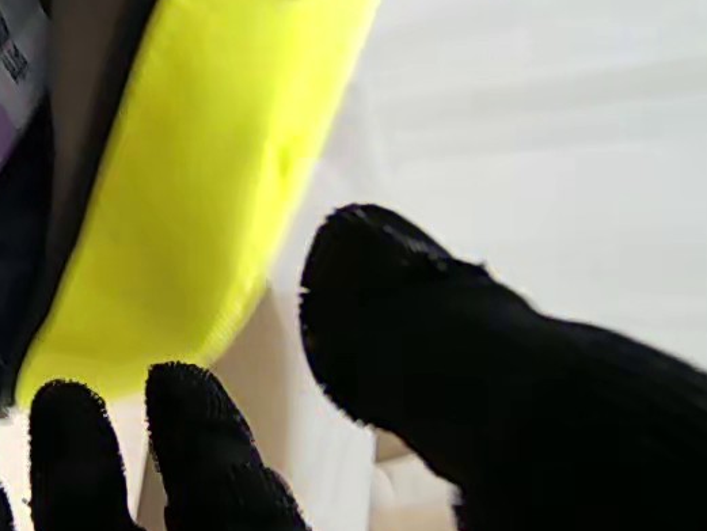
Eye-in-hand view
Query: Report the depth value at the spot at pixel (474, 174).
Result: In this image, the depth of the spot at pixel (474, 174) is roughly 712 mm.
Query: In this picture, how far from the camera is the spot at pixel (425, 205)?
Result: The range from the camera to the spot at pixel (425, 205) is 699 mm.
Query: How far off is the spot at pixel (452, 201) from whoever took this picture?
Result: The distance from the camera to the spot at pixel (452, 201) comes out to 698 mm.
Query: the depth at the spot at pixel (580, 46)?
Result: The camera is separated from the spot at pixel (580, 46) by 771 mm.
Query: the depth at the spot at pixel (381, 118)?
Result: The photo places the spot at pixel (381, 118) at a depth of 764 mm.
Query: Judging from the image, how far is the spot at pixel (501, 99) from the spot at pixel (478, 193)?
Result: Measured point to point, the spot at pixel (501, 99) and the spot at pixel (478, 193) are 114 mm apart.
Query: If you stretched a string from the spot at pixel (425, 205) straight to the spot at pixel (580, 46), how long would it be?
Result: The distance of the spot at pixel (425, 205) from the spot at pixel (580, 46) is about 230 mm.
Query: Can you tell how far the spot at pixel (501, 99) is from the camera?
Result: The range from the camera to the spot at pixel (501, 99) is 755 mm.
